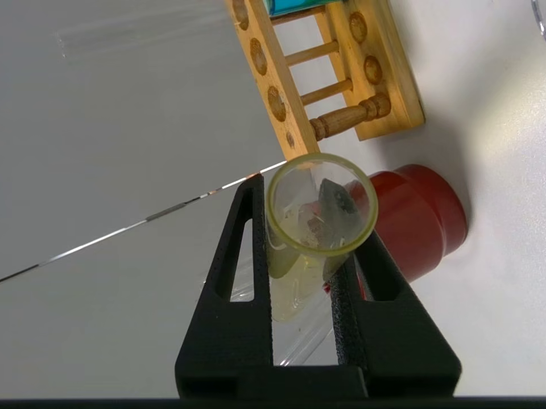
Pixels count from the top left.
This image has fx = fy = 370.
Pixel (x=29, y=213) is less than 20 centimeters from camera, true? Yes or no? no
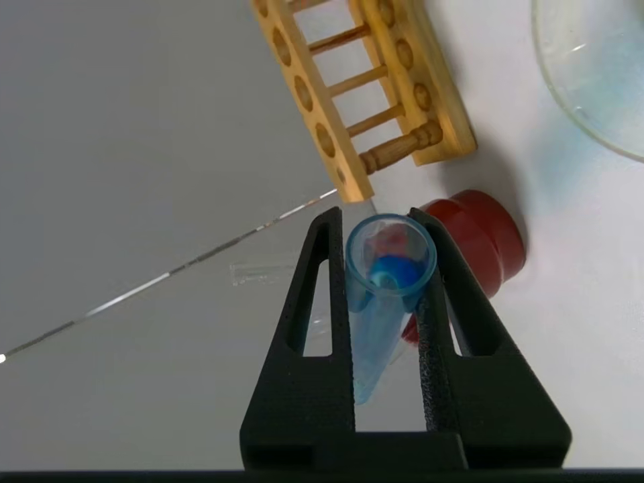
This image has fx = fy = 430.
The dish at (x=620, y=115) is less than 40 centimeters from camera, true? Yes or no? yes
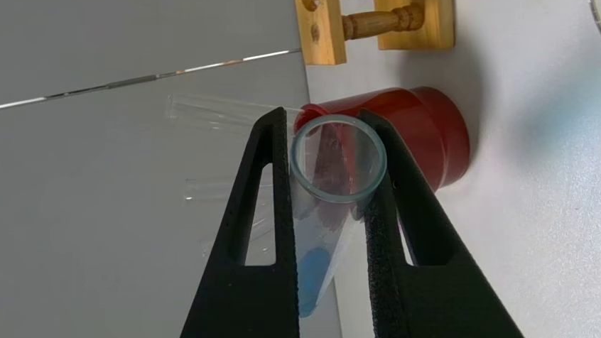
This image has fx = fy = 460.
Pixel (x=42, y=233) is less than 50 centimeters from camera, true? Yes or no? yes
